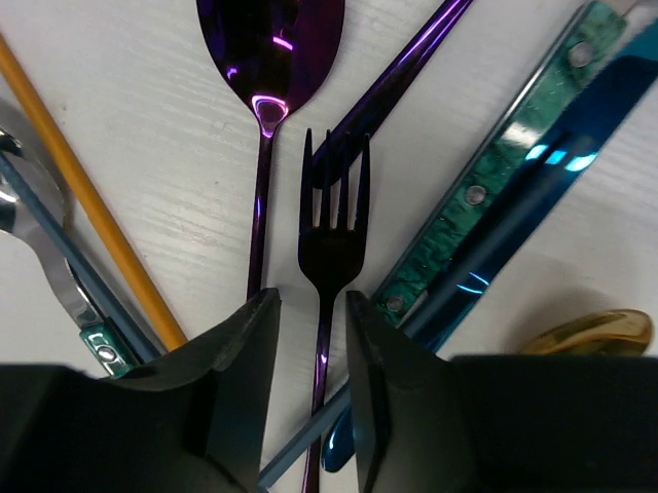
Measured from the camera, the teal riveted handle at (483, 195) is 125mm away.
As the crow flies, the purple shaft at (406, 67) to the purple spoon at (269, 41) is 40mm.
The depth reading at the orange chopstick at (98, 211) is 139mm.
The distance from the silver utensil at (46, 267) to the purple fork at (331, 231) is 106mm.
